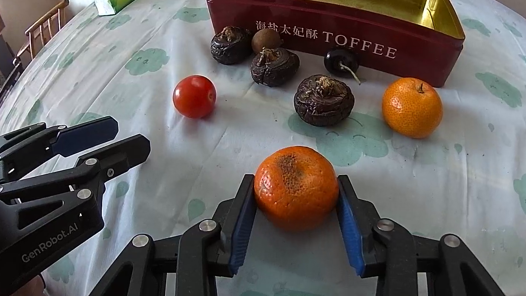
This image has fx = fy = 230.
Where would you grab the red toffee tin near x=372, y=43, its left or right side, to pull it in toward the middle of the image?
left
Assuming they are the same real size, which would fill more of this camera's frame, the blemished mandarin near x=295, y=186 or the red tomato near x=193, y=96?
the blemished mandarin
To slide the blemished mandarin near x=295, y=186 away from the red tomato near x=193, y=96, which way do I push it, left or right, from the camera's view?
right
